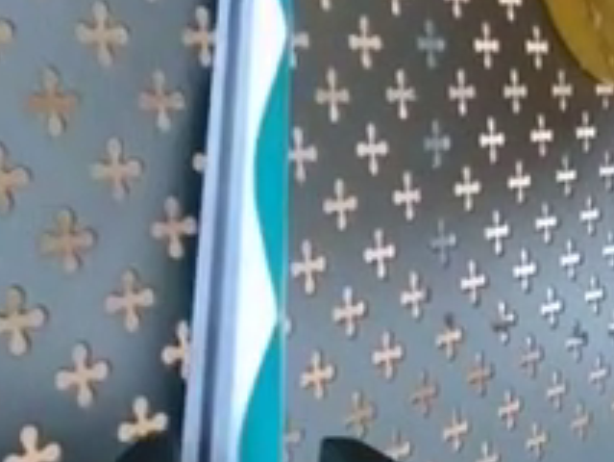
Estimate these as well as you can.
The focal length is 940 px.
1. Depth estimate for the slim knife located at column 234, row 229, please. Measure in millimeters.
115 millimeters
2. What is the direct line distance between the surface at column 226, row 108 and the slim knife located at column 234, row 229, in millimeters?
15 millimeters
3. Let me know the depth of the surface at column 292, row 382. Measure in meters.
0.132 meters
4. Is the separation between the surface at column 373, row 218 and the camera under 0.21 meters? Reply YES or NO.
YES
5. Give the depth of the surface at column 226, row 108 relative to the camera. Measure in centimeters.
11.8 centimeters
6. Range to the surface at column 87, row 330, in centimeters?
10.6 centimeters
